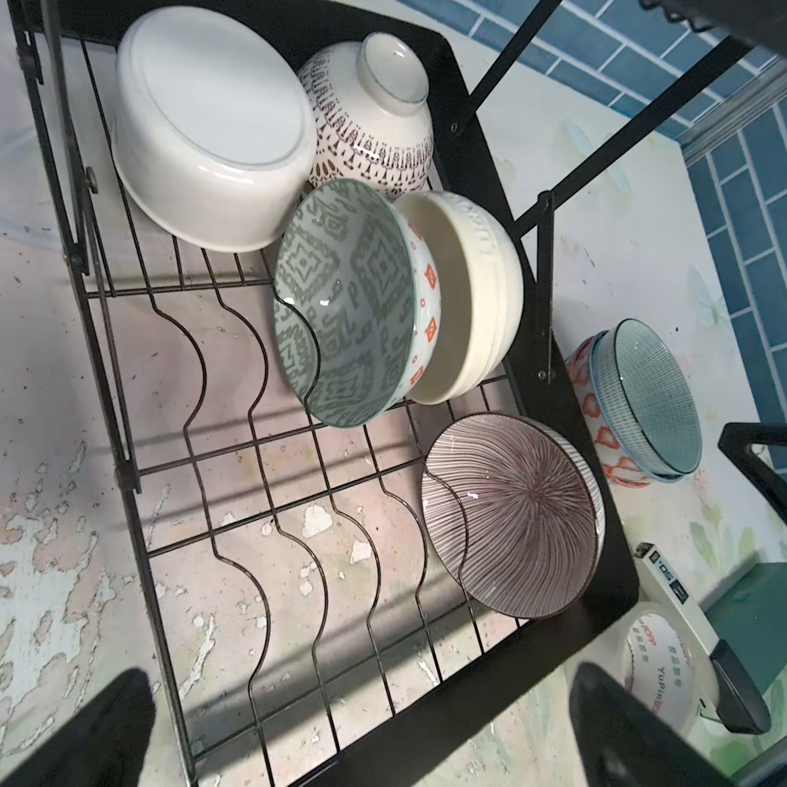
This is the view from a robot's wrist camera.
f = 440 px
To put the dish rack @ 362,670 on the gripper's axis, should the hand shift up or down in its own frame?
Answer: down
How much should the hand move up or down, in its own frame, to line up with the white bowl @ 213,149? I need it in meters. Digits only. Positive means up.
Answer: 0.11
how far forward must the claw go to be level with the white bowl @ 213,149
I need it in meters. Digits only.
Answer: 0.19
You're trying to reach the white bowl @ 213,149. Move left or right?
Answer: left
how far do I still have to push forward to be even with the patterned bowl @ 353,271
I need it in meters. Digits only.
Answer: 0.23
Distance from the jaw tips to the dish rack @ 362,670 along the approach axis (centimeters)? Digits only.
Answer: 12
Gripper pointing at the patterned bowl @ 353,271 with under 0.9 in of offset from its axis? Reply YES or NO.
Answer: NO
